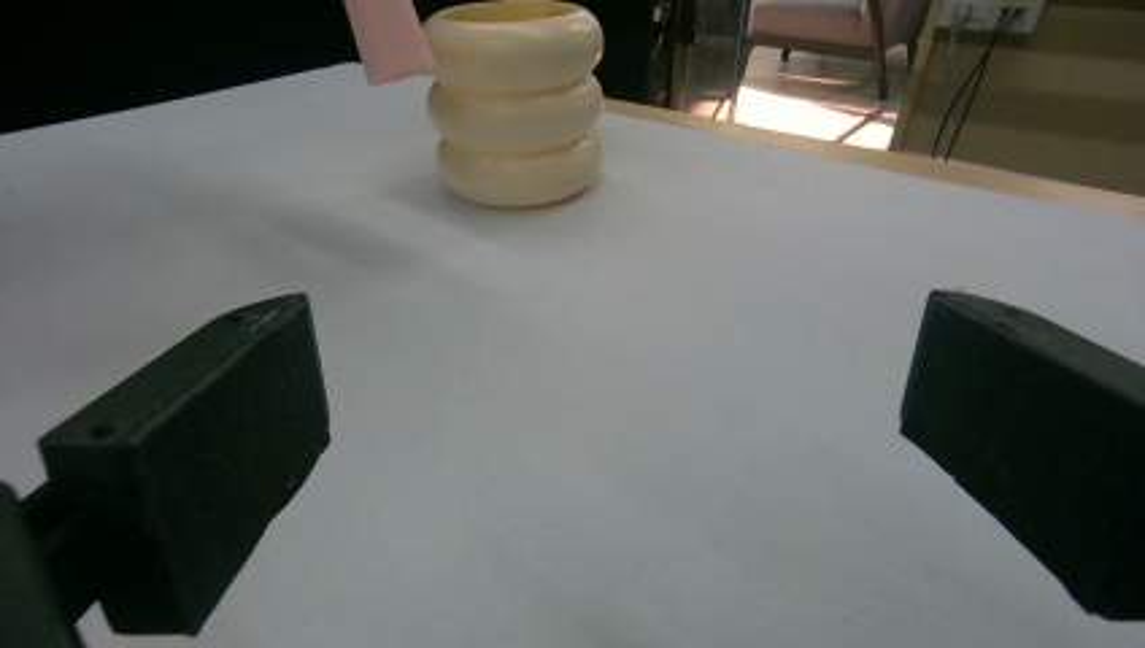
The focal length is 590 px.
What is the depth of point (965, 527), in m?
0.164
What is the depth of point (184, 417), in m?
0.061
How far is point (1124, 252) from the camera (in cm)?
28.3
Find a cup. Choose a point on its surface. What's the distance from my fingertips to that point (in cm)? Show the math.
Where the fingertips would meet: at (617, 357), depth: about 11.2 cm
Cup: at (519, 103), depth: about 30.9 cm
Ahead = object depth - fingertip depth = 30.9 - 11.2 = 19.7 cm
Right of the fingertips: about -3.6 cm
Down from the fingertips: about -12.2 cm
Total distance = sqrt(ahead^2 + right^2 + down^2) = sqrt(19.7^2 + (-3.6)^2 + (-12.2)^2) = 23.4 cm
